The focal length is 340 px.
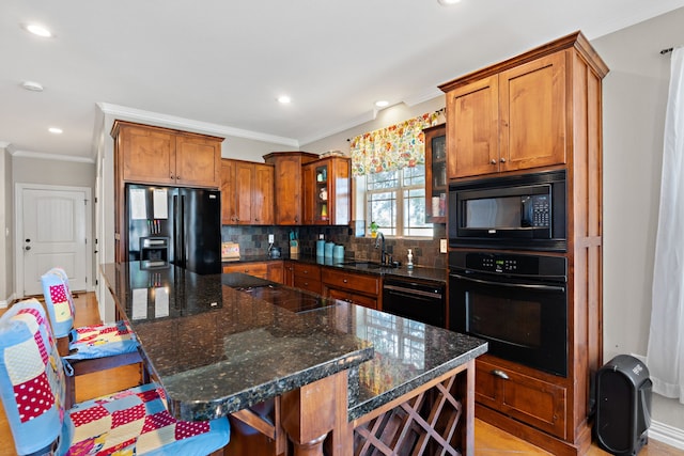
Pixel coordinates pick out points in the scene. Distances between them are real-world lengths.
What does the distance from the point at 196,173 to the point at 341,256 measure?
2035 mm

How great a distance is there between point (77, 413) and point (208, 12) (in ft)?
7.43

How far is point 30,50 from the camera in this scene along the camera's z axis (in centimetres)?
262

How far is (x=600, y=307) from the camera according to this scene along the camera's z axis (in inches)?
89.2

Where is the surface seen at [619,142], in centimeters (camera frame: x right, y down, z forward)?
(182, -56, 222)

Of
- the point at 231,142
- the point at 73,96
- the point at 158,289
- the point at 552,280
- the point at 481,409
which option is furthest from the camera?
the point at 231,142

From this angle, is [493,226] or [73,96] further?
[73,96]

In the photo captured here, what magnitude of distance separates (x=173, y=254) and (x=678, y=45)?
14.4 ft

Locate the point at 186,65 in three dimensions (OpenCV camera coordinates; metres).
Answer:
(-1.32, -1.38, 2.88)

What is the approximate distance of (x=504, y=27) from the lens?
7.70 feet

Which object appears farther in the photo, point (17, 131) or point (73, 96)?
point (17, 131)

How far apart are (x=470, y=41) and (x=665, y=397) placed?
2662mm

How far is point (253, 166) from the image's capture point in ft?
15.5

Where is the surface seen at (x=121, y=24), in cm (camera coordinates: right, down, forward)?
(-149, -138, 229)

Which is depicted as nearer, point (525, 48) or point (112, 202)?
point (525, 48)

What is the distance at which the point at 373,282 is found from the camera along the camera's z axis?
10.5ft

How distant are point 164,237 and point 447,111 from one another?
121 inches

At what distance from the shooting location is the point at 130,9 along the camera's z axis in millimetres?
2135

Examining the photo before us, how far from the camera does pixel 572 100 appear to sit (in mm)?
1908

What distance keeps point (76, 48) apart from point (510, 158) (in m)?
3.26

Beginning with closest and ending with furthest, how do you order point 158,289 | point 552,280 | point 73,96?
point 158,289
point 552,280
point 73,96

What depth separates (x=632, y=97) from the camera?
217 centimetres

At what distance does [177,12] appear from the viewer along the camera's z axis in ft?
7.13
